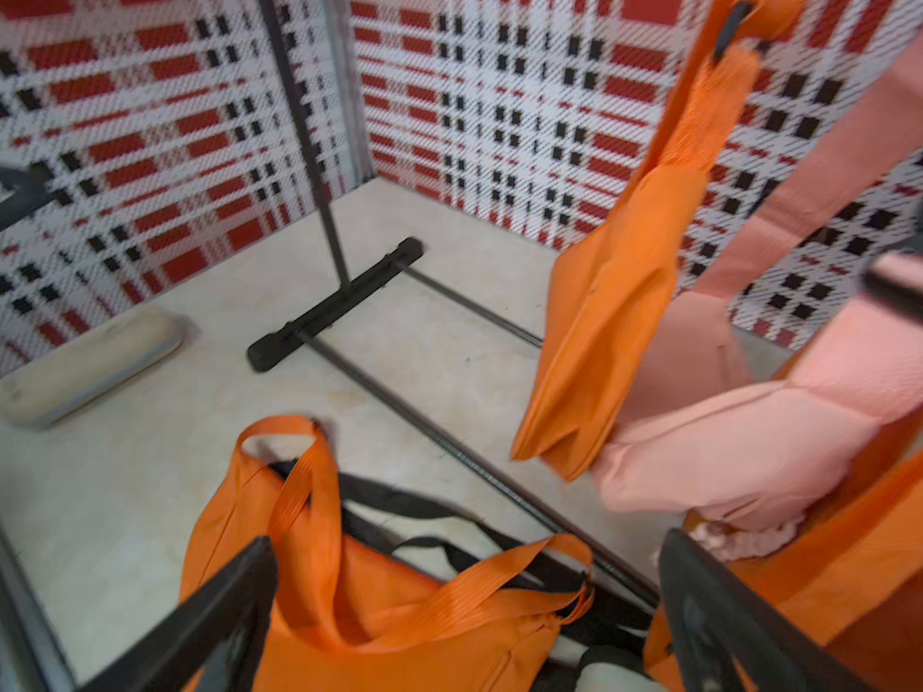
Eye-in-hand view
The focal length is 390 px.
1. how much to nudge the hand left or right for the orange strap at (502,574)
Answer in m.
Right by 0.034 m
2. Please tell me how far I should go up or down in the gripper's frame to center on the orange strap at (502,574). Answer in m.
Down by 0.223 m
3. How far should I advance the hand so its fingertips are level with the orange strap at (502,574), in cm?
14.8 cm
